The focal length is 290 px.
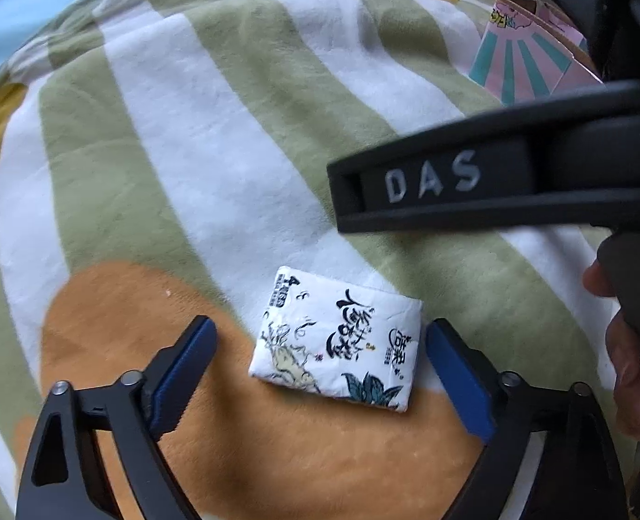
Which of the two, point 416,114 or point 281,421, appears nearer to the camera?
point 281,421

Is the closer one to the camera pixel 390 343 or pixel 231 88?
pixel 390 343

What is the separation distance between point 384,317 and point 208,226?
0.09m

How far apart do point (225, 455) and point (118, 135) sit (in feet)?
0.60

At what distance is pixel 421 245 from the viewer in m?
0.13

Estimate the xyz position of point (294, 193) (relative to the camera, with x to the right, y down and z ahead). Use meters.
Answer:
(-0.013, -0.033, 0.139)

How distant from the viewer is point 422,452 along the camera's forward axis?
0.10m

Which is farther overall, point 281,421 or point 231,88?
point 231,88

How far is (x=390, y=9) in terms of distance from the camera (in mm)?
177

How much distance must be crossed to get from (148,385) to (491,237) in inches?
6.60

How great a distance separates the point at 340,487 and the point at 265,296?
90mm

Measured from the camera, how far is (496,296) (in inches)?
4.88

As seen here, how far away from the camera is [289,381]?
96 mm

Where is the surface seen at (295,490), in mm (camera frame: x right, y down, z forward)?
(-10, 96, 89)

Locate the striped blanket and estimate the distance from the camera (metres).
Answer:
(193, 154), 0.137 metres

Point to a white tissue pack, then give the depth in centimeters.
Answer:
(338, 339), 10.1 centimeters

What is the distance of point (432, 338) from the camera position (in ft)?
0.35

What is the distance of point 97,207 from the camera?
120mm

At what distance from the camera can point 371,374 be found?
98 mm
